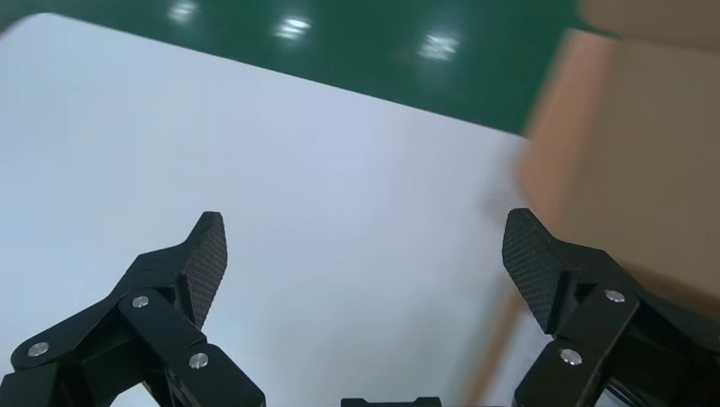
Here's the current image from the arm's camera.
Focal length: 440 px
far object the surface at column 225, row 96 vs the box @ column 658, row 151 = The surface at column 225, row 96.
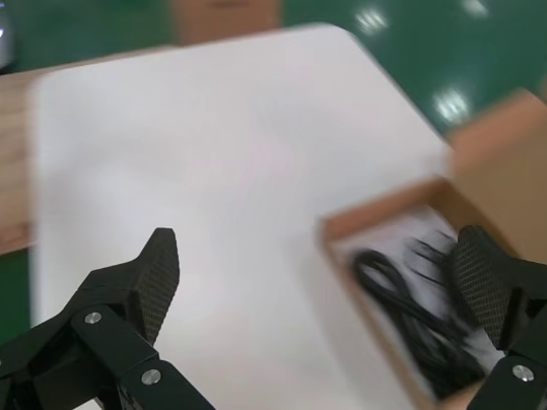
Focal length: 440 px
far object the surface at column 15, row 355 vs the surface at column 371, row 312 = The surface at column 371, row 312.
